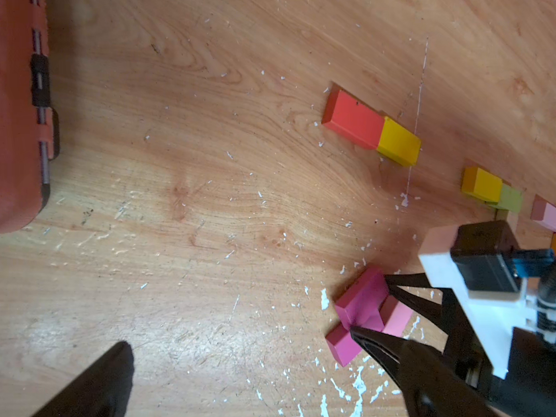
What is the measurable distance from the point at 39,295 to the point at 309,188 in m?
0.209

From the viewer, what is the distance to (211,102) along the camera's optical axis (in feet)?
0.656

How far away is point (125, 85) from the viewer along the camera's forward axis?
17.3 centimetres

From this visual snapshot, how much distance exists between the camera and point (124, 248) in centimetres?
18.2

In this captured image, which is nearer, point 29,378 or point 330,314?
point 29,378

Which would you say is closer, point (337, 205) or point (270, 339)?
point (270, 339)

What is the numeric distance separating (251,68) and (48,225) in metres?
0.176

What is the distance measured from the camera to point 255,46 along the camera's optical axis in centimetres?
21.2

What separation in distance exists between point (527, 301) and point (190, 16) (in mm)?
276

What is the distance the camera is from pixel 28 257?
0.158 m

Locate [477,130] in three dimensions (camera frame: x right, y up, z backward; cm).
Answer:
(25.8, 9.6, -35.8)

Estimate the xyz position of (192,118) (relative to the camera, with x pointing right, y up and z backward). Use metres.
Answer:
(-0.064, 0.063, -0.195)

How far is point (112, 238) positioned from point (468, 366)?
274 millimetres

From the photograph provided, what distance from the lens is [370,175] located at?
28.0 cm

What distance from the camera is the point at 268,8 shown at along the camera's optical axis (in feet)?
0.702

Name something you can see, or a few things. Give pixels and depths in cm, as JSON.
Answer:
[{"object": "light pink block", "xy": [396, 315], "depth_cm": 29.0}]

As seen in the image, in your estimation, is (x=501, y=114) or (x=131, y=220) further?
(x=501, y=114)

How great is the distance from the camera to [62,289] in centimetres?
16.7
